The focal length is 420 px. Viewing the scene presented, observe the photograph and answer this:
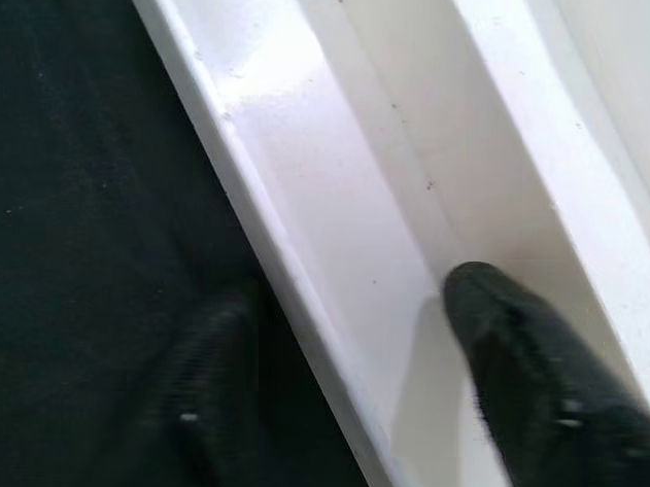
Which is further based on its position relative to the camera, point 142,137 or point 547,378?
point 142,137

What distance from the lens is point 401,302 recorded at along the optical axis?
0.111 m

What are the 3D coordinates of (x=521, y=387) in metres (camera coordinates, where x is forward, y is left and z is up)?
(0.066, -0.031, -0.023)

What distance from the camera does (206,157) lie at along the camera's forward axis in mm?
108

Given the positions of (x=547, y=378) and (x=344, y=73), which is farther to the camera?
(x=344, y=73)

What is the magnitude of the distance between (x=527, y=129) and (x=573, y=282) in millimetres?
38

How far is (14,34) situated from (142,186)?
4.7 centimetres

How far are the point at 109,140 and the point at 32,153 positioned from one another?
17 millimetres

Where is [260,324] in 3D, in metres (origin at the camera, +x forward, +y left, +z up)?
(0.099, 0.015, -0.019)

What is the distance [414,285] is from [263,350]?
44mm

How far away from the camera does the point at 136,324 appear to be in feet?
0.319

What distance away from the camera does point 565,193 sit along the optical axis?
10.0 cm

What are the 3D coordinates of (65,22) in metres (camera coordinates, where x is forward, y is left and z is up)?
(0.102, 0.064, 0.055)

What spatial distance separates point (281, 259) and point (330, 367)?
0.026 meters

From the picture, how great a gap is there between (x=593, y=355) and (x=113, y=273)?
9.8 centimetres

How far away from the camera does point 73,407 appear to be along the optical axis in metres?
0.091

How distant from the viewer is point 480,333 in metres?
0.077

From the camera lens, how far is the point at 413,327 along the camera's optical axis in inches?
4.36

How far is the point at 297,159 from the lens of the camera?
111 millimetres

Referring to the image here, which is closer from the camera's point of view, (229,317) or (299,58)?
(229,317)

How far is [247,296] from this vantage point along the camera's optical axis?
0.092 meters
